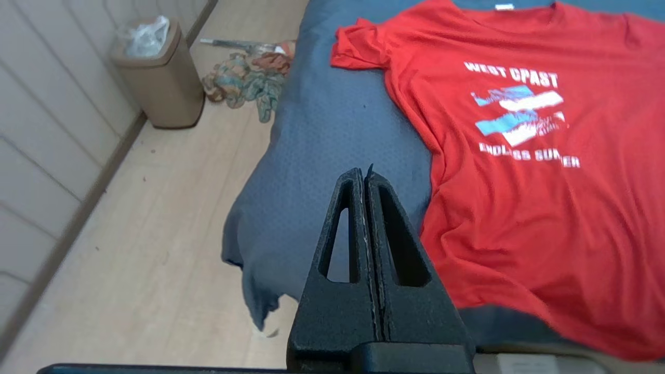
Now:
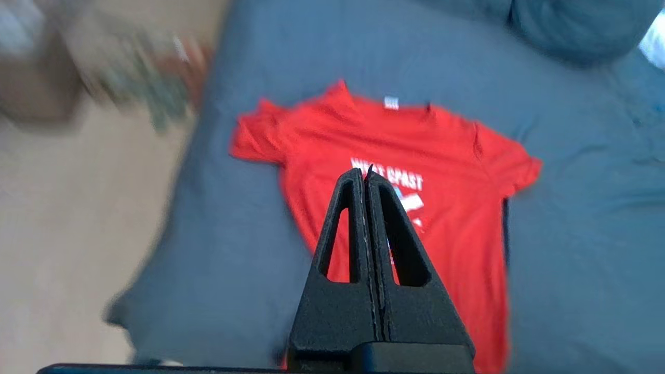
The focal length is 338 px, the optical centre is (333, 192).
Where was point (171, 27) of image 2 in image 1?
[270, 35]
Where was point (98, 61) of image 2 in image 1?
[214, 69]
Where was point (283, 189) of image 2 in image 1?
[390, 88]
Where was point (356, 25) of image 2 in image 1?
out of view
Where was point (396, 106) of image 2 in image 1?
[511, 8]
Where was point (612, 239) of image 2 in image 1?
out of view
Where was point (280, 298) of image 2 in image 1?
[398, 194]
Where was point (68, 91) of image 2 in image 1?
[191, 93]
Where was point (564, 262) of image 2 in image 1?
out of view
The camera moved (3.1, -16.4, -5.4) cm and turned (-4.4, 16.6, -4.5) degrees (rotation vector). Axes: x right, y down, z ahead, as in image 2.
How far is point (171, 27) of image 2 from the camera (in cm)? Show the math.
In image 1: (270, 35)
Lens distortion: small
Corrected for the turn = (270, 35) rotated by (4.4, -16.6, 4.5) degrees = (171, -25)
Shift in y = -25 − 27 = -52 px
Pixels from centre = -25 − 192 = -217 px
Depth = (focal length × move down − pixels from centre × move ahead) / shift = (338 × (-16.4) − (-217) × (-5.4)) / (-52) = (-5543.2 − 1171.8) / (-52) = -6715 / (-52) = 129.1 cm
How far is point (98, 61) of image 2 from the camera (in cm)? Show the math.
In image 1: (214, 69)
Lens distortion: small
Corrected for the turn = (214, 69) rotated by (4.4, -16.6, 4.5) degrees = (94, 0)
Shift in y = 0 − 61 = -61 px
Pixels from centre = 0 − 192 = -192 px
Depth = (focal length × move down − pixels from centre × move ahead) / shift = (338 × (-16.4) − (-192) × (-5.4)) / (-61) = (-5543.2 − 1036.8) / (-61) = -6580 / (-61) = 107.9 cm
